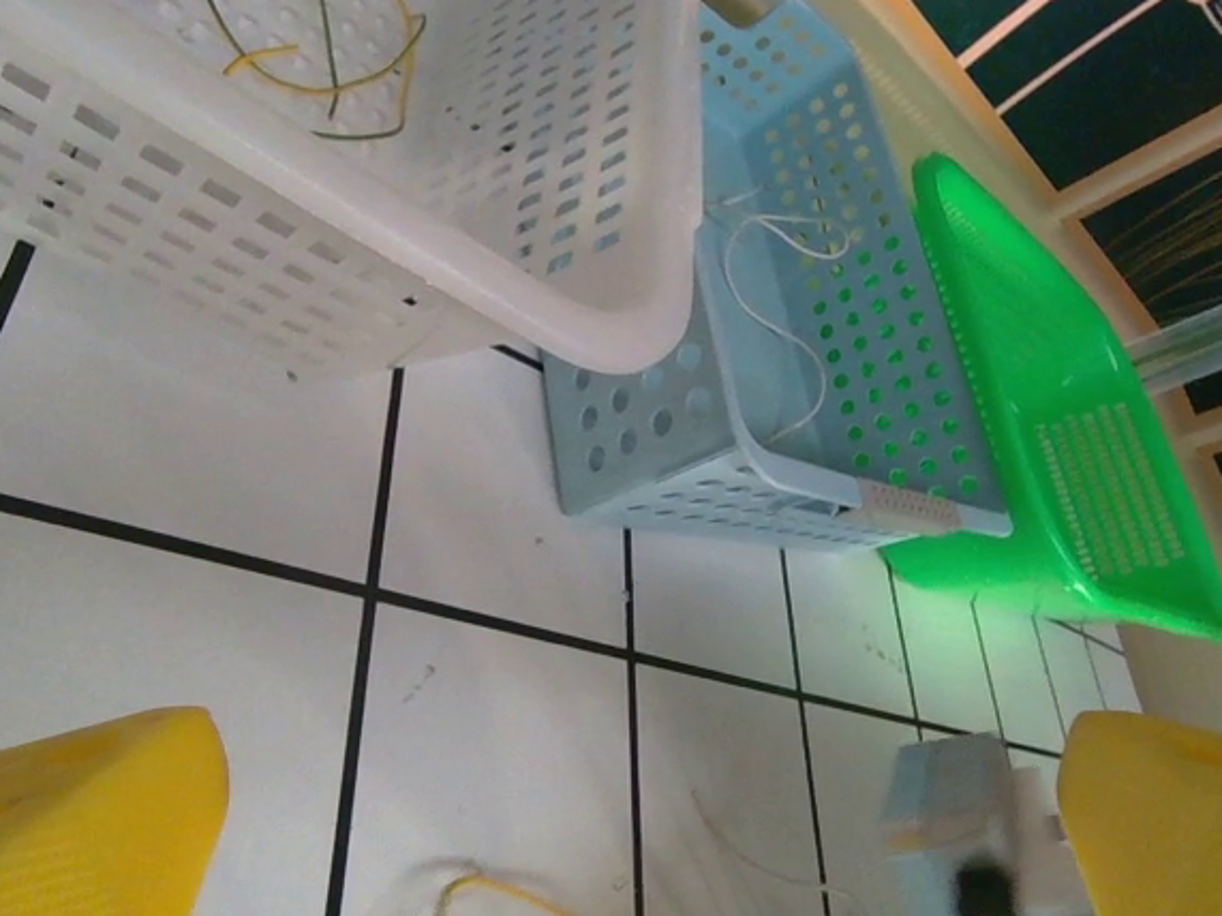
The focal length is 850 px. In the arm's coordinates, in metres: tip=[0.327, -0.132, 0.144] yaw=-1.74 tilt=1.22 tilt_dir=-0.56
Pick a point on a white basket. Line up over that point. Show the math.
White basket: pixel (375, 245)
Going straight down, the gripper lands at: (163, 863)
Gap right in the picture ≈ -0.030 m (measured parallel to the ground, though from here the point appears right of the landing spot)
Gap up in the picture ≈ 0.081 m
Picture right, in the arm's axes = (cos(yaw), sin(yaw)) = (cos(-1.74), sin(-1.74)) = (-0.168, -0.986)
Picture up, in the arm's axes = (-sin(yaw), cos(yaw)) = (0.986, -0.168)
Move = gap right × picture right + gap up × picture up = -0.030 × (-0.168, -0.986) + 0.081 × (0.986, -0.168) = (0.085, 0.016) m
Goal = tip + move = (0.327, -0.132) + (0.085, 0.016) = (0.412, -0.116) m
Length of the move = √(0.085² + 0.016²) = 0.086 m
Lined up already (within 0.02 m)? 0.086 ≥ 0.02, so no
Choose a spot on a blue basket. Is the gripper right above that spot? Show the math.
Blue basket: pixel (653, 439)
Going straight down, the gripper lands at: (163, 863)
Gap right in the picture ≈ 0.091 m
Gap up in the picture ≈ 0.124 m
Picture right, in the arm's axes = (cos(yaw), sin(yaw)) = (cos(-1.74), sin(-1.74)) = (-0.168, -0.986)
Picture up, in the arm's axes = (-sin(yaw), cos(yaw)) = (0.986, -0.168)
Move = gap right × picture right + gap up × picture up = 0.091 × (-0.168, -0.986) + 0.124 × (0.986, -0.168) = (0.107, -0.111) m
Goal = tip + move = (0.327, -0.132) + (0.107, -0.111) = (0.434, -0.243) m
Length of the move = √(0.107² + (-0.111)²) = 0.154 m
Lined up (within 0.02 m)? 0.154 ≥ 0.02, so no
